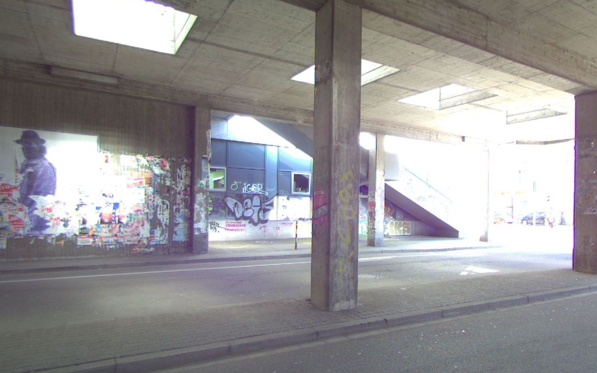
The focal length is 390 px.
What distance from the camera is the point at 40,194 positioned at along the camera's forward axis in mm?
10936

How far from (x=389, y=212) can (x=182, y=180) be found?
11.9m

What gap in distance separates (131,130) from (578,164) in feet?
39.1

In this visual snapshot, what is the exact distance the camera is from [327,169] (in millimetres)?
5215

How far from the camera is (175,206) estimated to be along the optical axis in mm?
12484

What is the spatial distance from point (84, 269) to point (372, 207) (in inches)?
398

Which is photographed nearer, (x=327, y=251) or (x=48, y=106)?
(x=327, y=251)

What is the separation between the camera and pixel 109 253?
11.6 meters

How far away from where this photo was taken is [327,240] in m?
5.20

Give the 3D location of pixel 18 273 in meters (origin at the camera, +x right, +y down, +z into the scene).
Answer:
(-6.12, 1.84, 9.06)

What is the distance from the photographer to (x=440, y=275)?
827cm

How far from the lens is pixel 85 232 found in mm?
11367

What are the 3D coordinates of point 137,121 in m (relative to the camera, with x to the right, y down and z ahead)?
(-4.69, -1.83, 12.07)

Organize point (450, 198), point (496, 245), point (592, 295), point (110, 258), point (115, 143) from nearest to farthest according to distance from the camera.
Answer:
point (592, 295) < point (110, 258) < point (115, 143) < point (496, 245) < point (450, 198)

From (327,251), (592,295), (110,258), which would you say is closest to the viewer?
(327,251)

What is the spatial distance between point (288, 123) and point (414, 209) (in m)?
9.23

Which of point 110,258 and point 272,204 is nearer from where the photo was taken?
point 110,258

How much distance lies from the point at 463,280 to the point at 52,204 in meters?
10.5

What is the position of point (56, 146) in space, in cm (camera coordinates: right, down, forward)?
(-644, -102, 1116)

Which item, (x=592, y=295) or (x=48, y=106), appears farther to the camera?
(x=48, y=106)

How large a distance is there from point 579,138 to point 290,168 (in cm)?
1156

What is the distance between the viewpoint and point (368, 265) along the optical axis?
1000cm

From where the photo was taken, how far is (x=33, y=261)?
1008 centimetres
